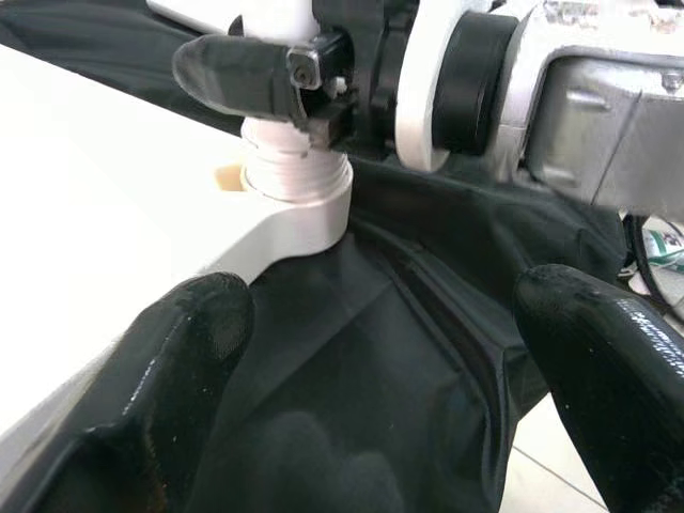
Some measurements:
Estimate the distance that separates the socket near <298, 203> and the point at <592, 84>.
Estimated: 131 mm.
How much more remote from the camera is the socket near <298, 203> than the point at <592, 84>?
That's about 96 mm.
Along the viewing direction, how far away is the point at <628, 88>?
Looks like 105 mm.
Now determine: the point at <442, 281> or the point at <599, 77>, which is farther from the camera?
The point at <442, 281> is the farther one.
